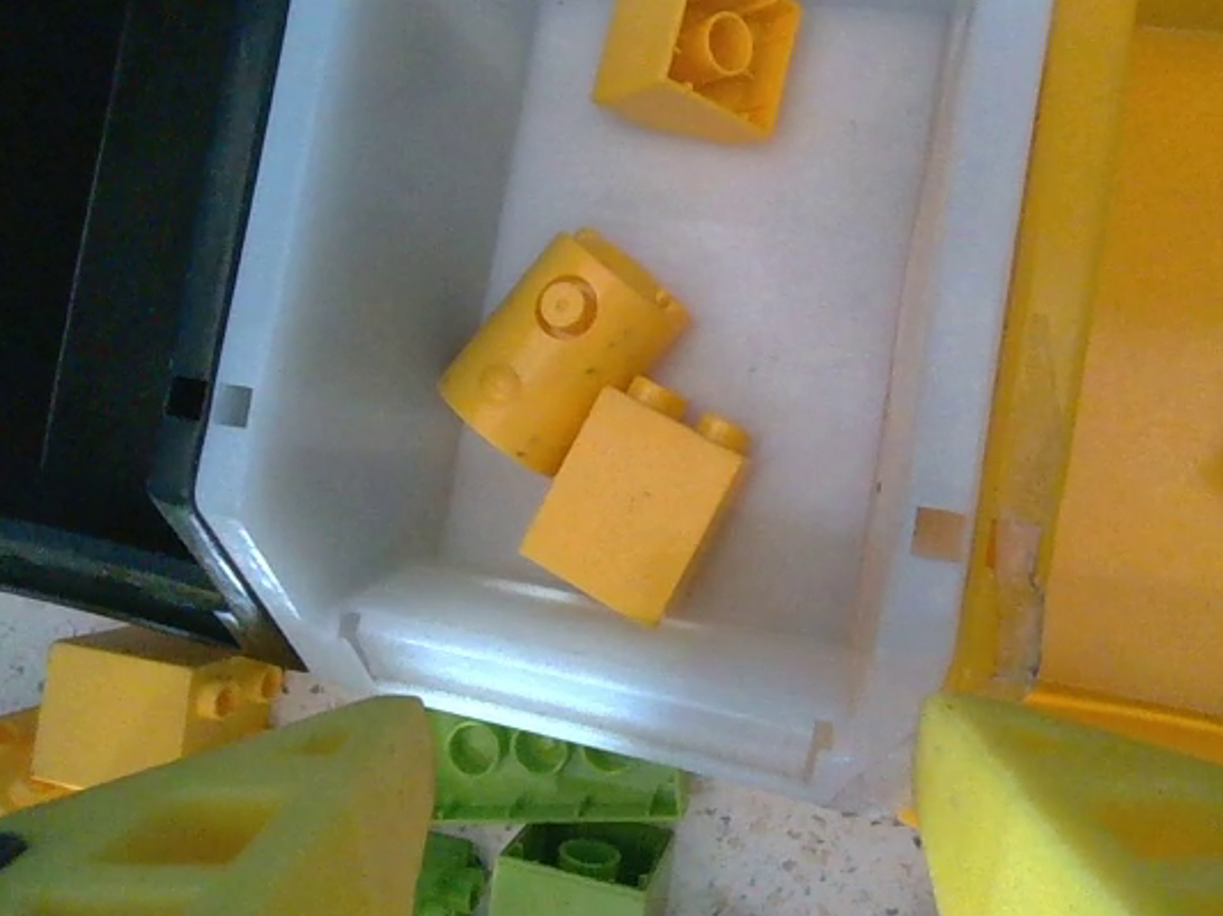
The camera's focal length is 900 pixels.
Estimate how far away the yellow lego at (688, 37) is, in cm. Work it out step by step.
Physical size ≈ 4.0 cm
Opposite edges: (611, 18), (787, 62)
Size in pixels = √((787 − 611)² + (62 − 18)²) = 181 px
Distance = focal length × physical size / size in pixels = 900 × 4.0 / 181 = 19.9 cm
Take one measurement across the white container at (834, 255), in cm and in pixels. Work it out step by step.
Physical size ≈ 11.9 cm
Opposite edges: (251, 213), (996, 333)
Size in pixels = √((996 − 251)² + (333 − 213)²) = 755 px
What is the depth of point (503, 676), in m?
0.173
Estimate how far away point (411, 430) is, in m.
0.193
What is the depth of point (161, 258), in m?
0.240
